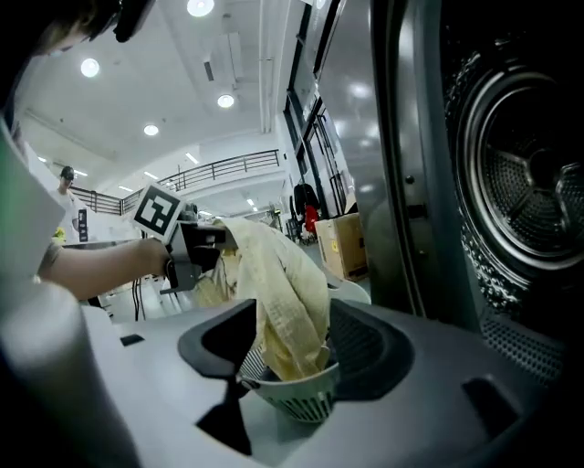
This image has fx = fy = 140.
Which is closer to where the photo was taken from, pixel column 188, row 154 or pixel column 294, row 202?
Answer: Pixel column 294, row 202
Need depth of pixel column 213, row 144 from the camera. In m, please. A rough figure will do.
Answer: About 4.7 metres
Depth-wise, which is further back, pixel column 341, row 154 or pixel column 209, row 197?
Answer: Pixel column 209, row 197
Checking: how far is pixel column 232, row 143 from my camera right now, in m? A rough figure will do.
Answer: About 4.8 metres
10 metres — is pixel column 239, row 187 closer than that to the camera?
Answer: Yes
